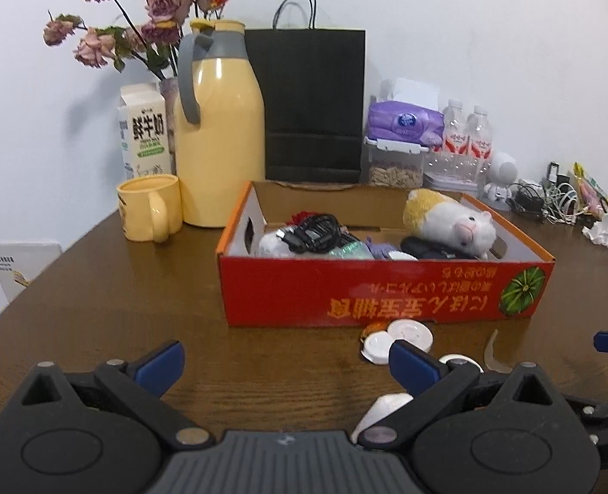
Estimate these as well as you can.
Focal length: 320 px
- What's the depth to pixel (206, 55)? Roughly is fine.
- 372 mm or so.
- What's the depth to pixel (447, 93)? Roughly is fine.
- 600 mm or so.
- What's the depth to pixel (25, 308)? Roughly is fine.
- 258 mm or so.
- What's the depth to pixel (410, 298)? Roughly is fine.
- 256 mm or so.
- What's the depth to pixel (307, 253)? Roughly is fine.
- 287 mm or so.
- What's the depth to pixel (211, 315)? Roughly is fine.
- 278 mm or so.
- How far does the camera sit from pixel (68, 89)? Roughly is fine.
- Looks like 566 mm.
